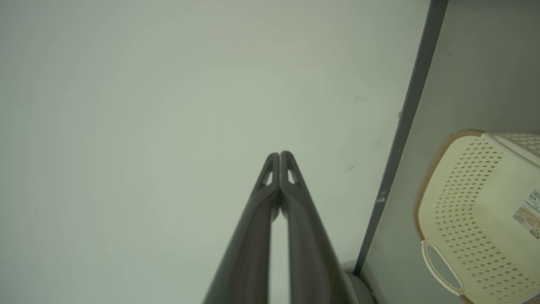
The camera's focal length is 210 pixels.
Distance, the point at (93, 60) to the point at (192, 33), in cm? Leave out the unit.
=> 21.6
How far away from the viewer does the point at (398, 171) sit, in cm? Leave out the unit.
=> 72.6
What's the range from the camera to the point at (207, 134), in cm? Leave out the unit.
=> 57.5
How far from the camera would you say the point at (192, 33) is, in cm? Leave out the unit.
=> 42.5
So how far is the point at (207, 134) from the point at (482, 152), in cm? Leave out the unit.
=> 59.6
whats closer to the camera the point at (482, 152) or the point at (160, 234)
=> point at (482, 152)
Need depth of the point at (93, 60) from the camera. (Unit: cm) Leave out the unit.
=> 42.0
